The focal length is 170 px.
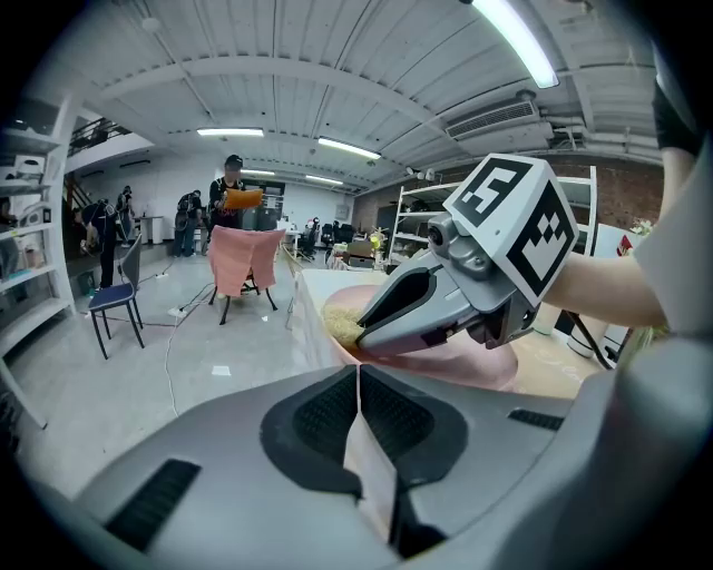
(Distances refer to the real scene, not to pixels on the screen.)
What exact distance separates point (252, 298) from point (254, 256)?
0.84m

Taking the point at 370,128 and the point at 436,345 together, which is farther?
the point at 370,128

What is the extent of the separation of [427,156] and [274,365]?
14.265 ft

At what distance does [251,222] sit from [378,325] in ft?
21.45

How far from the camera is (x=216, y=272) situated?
1.22 meters

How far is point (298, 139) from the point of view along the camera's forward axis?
2.90m

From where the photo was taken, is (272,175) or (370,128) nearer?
(370,128)

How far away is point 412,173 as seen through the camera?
8.907ft

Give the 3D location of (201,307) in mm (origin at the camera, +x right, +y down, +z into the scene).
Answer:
(-1656, 270, 1406)

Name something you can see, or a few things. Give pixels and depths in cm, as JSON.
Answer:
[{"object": "plate", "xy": [446, 366], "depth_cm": 16.3}]

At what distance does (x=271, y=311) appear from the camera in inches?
67.17

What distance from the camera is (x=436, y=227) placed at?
125mm

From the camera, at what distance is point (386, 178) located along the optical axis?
15.083ft

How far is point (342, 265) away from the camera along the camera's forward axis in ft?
4.26

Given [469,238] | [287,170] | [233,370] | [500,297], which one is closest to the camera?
[500,297]

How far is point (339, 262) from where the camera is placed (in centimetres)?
143.8

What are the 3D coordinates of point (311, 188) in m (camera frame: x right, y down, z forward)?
(-1.472, -3.061, 4.963)

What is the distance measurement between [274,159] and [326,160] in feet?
5.55
